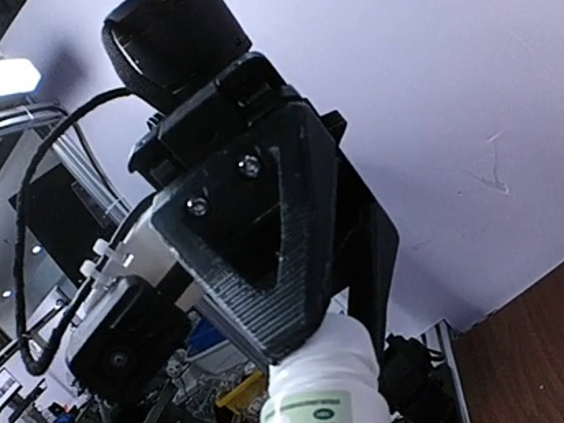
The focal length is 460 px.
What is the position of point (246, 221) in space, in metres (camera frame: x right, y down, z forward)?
(-0.011, 0.003, 0.148)

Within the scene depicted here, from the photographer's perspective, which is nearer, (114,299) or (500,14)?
(114,299)

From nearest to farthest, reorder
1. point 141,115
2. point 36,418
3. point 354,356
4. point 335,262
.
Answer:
point 354,356, point 335,262, point 141,115, point 36,418

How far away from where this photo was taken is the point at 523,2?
576 mm

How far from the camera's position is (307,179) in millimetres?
121

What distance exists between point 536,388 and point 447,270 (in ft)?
0.91

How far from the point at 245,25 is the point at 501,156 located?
0.43 metres

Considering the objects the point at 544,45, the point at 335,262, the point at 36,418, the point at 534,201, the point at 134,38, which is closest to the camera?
the point at 335,262

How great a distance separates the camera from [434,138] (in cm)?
66.2

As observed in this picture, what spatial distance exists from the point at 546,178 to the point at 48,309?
174.77 inches

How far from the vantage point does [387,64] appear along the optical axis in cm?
64.2

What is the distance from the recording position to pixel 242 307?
110mm

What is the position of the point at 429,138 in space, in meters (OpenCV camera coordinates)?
(0.218, -0.111, 0.664)

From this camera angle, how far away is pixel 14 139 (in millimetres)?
3507

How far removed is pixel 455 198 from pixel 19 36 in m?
0.81

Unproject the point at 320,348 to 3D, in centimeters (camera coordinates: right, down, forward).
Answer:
(0.8, 3.0, 9.7)

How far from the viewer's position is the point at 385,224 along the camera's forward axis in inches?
6.60

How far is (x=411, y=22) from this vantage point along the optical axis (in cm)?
61.7

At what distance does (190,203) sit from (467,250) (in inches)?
25.57

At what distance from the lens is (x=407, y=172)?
0.69 metres

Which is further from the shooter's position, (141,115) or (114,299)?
(141,115)

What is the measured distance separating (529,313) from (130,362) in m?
0.59

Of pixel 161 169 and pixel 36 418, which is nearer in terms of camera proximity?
pixel 161 169
